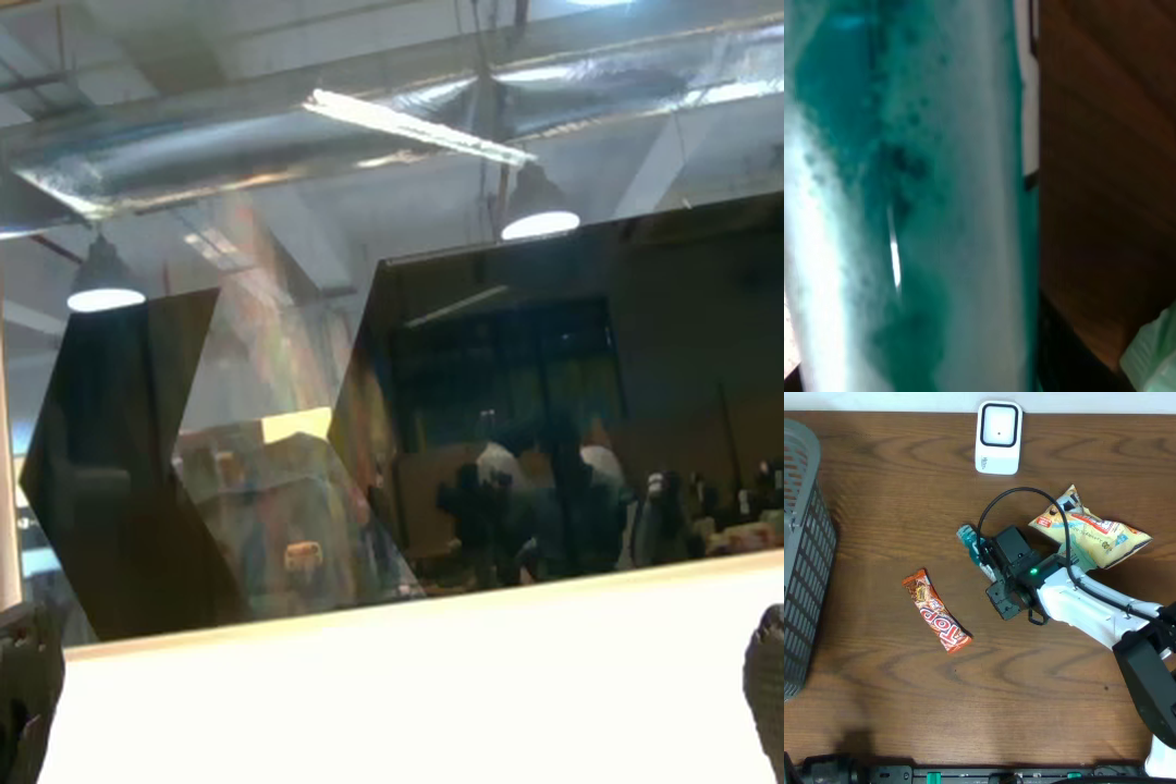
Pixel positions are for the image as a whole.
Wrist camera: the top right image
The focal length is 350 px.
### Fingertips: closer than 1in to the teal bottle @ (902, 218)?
Nope

